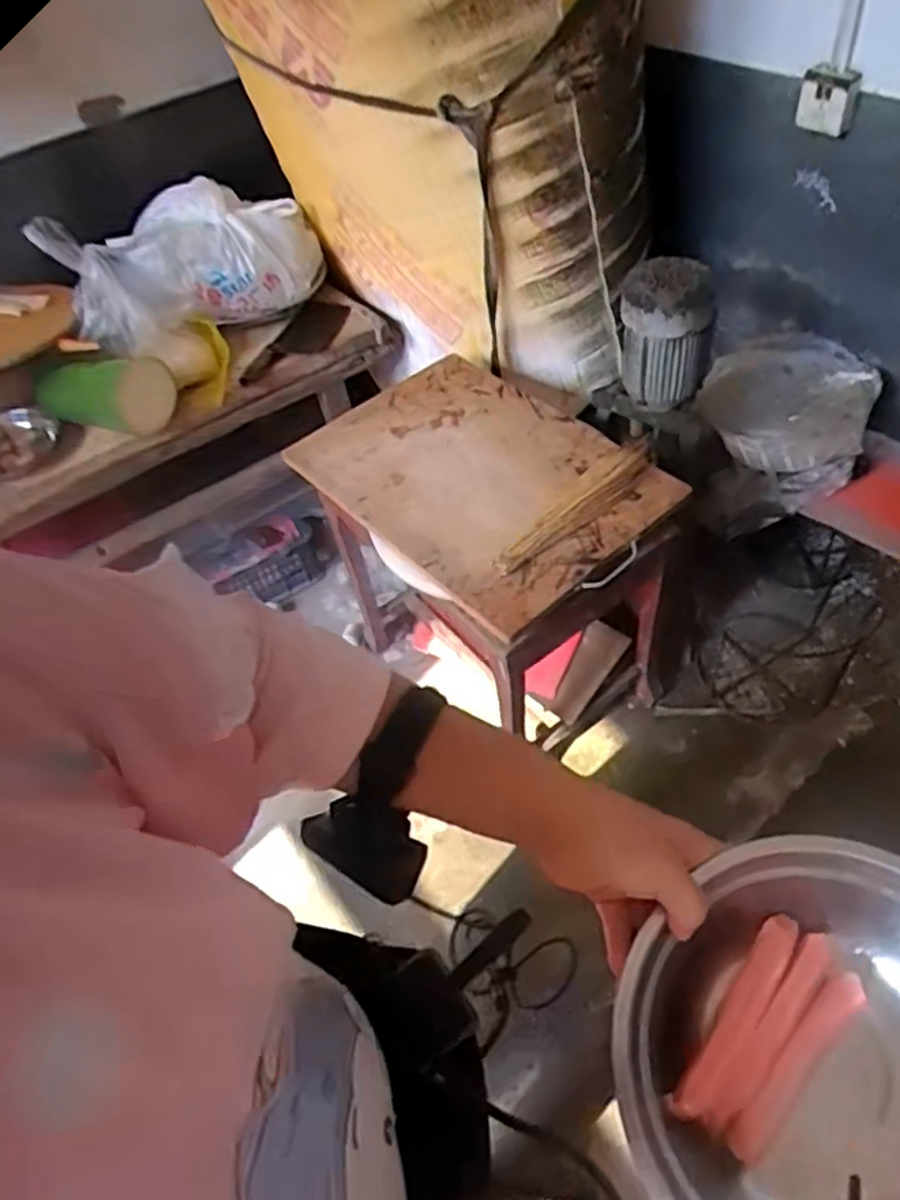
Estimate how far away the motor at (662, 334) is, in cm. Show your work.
Edges: (663, 256), (663, 413)
Actual size ≈ 25.5 cm
Size in pixels = 413 - 256 = 157 px
Focal length ≈ 760 px
Distance = focal length * actual size / size in pixels = 760 * 25.5 / 157 = 123.4 cm
